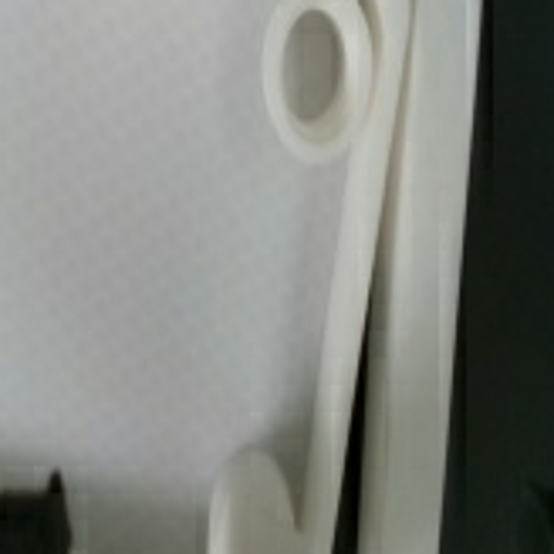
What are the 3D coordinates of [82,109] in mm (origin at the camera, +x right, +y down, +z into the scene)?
(-69, -34, 187)

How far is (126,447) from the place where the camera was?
0.207 m

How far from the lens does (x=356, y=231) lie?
19.3cm

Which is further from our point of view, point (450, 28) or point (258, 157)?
point (258, 157)

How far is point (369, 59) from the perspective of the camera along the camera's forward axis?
17.0 cm

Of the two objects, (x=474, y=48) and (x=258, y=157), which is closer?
(x=474, y=48)

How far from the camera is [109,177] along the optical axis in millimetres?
191

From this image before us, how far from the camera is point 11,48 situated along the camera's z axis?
7.14 inches

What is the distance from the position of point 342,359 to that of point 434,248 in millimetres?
41

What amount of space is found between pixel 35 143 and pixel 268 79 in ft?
0.281

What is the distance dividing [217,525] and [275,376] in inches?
1.51

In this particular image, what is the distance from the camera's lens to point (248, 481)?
0.649 feet

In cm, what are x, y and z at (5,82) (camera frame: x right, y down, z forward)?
(-9.5, -3.8, 18.3)

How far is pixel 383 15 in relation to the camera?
16.7cm

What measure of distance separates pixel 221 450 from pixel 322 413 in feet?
0.134

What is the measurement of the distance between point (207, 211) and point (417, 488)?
0.093m

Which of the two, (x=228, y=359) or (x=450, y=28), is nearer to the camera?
(x=450, y=28)

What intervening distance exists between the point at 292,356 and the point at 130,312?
63 millimetres

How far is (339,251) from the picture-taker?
203 millimetres

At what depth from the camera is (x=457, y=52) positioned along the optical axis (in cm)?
17.3

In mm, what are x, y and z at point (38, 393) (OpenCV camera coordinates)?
(-90, 25, 200)
